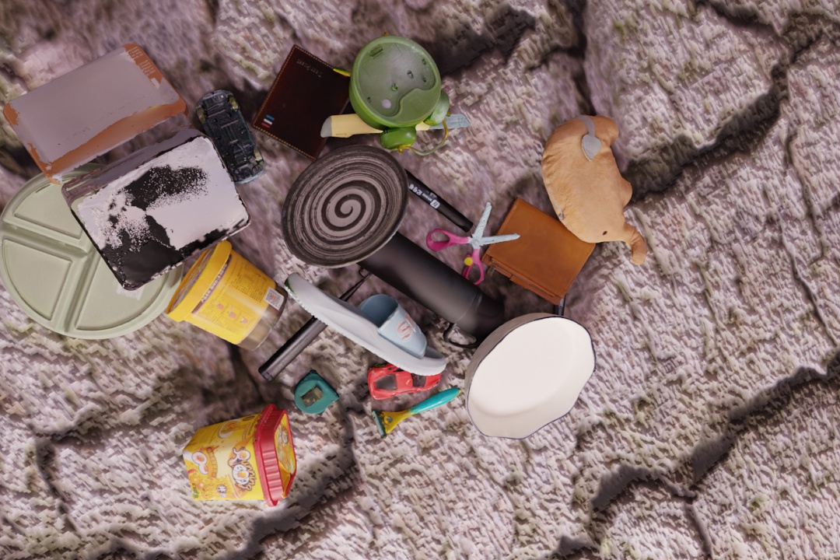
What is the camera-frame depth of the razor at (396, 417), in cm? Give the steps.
Opposite edges: (374, 419), (459, 393)
Physical size parallel to the image plane ≈ 12.9 cm
Size in pixels = √((459 - 374)² + (419 - 393)²) = 89 px
Focal length ≈ 710 px
Depth = focal length · physical size / size in pixels = 710 · 12.9 / 89 = 102.9 cm
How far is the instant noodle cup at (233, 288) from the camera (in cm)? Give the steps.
Opposite edges: (186, 273), (269, 332)
Physical size parallel to the image plane ≈ 13.1 cm
Size in pixels = √((269 - 186)² + (332 - 273)²) = 102 px
Depth = focal length · physical size / size in pixels = 710 · 13.1 / 102 = 91.2 cm
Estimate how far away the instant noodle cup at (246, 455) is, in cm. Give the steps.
Opposite edges: (182, 456), (296, 457)
Physical size parallel to the image plane ≈ 15.2 cm
Size in pixels = √((296 - 182)² + (457 - 456)²) = 114 px
Depth = focal length · physical size / size in pixels = 710 · 15.2 / 114 = 94.7 cm
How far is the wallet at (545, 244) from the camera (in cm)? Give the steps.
Opposite edges: (498, 229), (576, 276)
Physical size parallel to the image plane ≈ 12.9 cm
Size in pixels = √((576 - 498)² + (276 - 229)²) = 91 px
Depth = focal length · physical size / size in pixels = 710 · 12.9 / 91 = 100.6 cm
